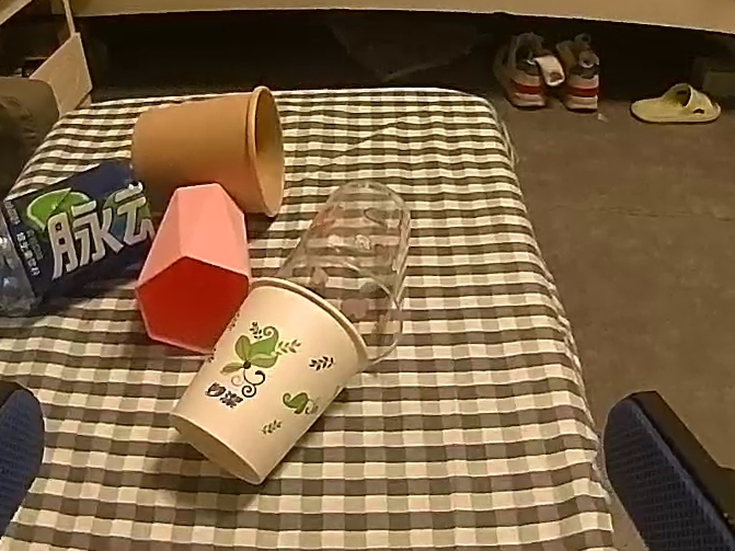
depth check: the brown paper cup @ (227, 139) vs the white paper cup @ (287, 352), which is farther
The brown paper cup

For a 4 centimetres opening, is the white paper cup @ (287, 352) narrow enough? Answer yes or no.
No

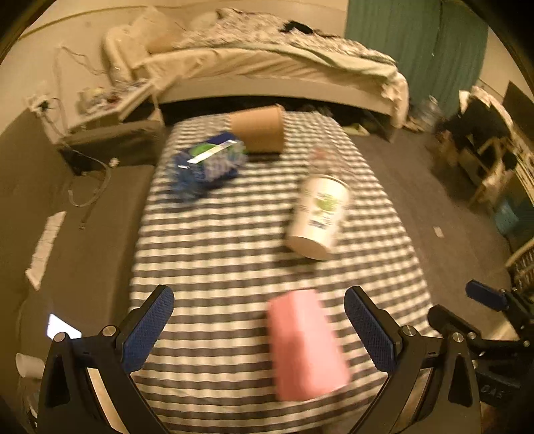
depth check: the brown paper cup @ (260, 127) vs the white paper cup @ (325, 196), which is farther
The brown paper cup

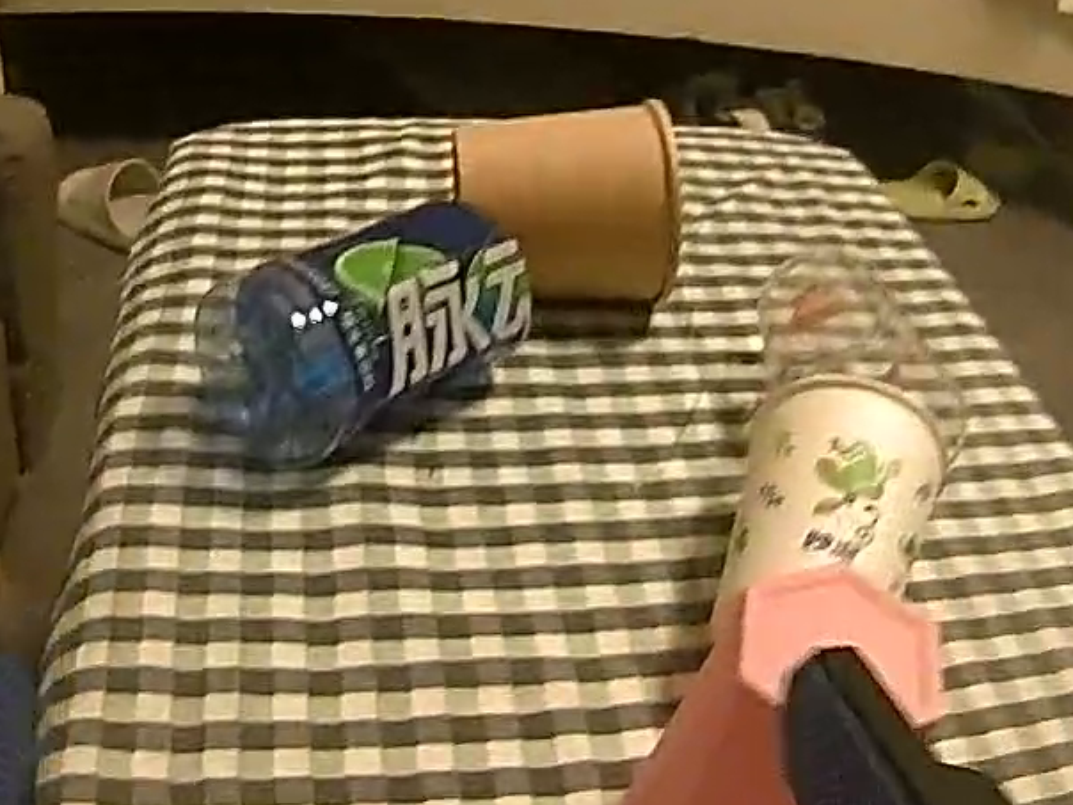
depth check: the brown paper cup @ (587, 185) vs the blue bottle @ (359, 329), which is farther
The brown paper cup

